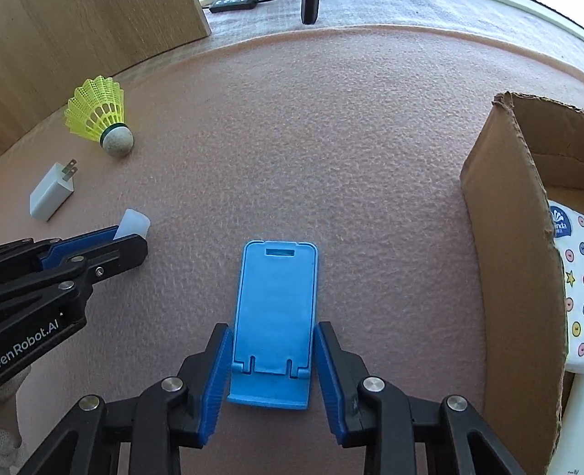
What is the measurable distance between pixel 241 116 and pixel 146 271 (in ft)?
0.397

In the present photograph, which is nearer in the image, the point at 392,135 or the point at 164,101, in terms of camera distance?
the point at 392,135

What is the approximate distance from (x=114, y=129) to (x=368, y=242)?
0.198 meters

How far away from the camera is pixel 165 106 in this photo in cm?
20.8

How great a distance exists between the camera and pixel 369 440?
62 millimetres

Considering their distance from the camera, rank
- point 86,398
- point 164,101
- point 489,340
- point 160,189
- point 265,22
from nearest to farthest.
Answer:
1. point 86,398
2. point 489,340
3. point 160,189
4. point 164,101
5. point 265,22

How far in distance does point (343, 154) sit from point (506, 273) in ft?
0.350

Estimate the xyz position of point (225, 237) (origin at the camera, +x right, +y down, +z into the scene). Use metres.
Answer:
(-0.036, 0.000, 0.150)

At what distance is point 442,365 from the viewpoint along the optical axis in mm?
107

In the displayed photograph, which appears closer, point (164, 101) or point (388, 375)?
point (388, 375)

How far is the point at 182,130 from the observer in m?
0.190

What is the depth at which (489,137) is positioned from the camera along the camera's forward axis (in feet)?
0.307

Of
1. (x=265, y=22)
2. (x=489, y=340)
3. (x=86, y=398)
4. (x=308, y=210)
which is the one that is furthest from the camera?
(x=265, y=22)

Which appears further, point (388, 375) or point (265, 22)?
point (265, 22)

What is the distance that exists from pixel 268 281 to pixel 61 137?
334 millimetres

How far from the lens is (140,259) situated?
14.5 centimetres

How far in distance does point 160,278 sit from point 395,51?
0.244 metres

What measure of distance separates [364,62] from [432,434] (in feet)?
0.754

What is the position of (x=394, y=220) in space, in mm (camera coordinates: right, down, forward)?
(52, -9, 137)

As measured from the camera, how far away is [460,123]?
5.96 inches

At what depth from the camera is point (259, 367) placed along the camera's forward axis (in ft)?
0.373

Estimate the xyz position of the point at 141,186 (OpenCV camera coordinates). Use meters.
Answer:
(-0.106, -0.038, 0.178)

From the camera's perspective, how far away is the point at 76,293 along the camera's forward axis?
8.1 centimetres
